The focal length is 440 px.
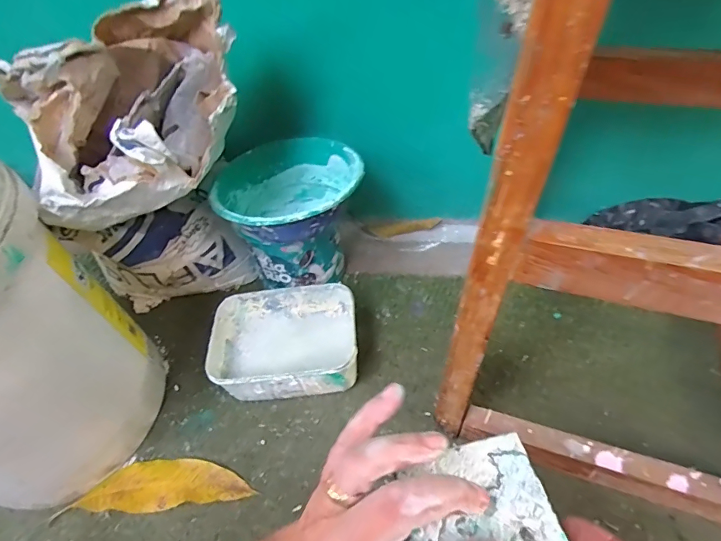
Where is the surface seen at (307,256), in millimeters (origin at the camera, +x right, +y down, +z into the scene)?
(-79, -22, 657)

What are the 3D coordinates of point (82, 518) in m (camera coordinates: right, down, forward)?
(-0.351, 0.314, 0.562)

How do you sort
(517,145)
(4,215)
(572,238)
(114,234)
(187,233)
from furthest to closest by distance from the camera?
1. (187,233)
2. (114,234)
3. (4,215)
4. (572,238)
5. (517,145)

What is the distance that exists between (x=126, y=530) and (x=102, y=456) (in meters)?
0.096

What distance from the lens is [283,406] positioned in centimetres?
62.0

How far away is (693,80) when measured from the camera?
0.430 m

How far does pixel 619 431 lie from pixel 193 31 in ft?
2.354

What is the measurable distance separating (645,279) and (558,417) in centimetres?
33.9

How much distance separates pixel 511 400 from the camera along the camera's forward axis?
0.578 m

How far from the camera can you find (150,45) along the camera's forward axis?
0.515 meters

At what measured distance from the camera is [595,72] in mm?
441

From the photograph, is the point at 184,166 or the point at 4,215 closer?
the point at 4,215

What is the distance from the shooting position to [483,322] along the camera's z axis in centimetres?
37.9

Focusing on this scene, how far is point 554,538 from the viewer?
224 mm

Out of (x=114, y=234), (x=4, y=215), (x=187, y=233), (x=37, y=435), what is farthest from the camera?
(x=187, y=233)

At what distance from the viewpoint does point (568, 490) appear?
506mm

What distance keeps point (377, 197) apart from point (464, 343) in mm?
496

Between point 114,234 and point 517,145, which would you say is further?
point 114,234

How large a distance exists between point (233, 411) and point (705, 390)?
63.4cm

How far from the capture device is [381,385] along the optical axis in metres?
0.628

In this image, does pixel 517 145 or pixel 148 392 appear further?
pixel 148 392

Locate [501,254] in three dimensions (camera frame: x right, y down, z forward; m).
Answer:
(0.102, -0.011, 0.315)

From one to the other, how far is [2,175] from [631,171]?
2.607 feet
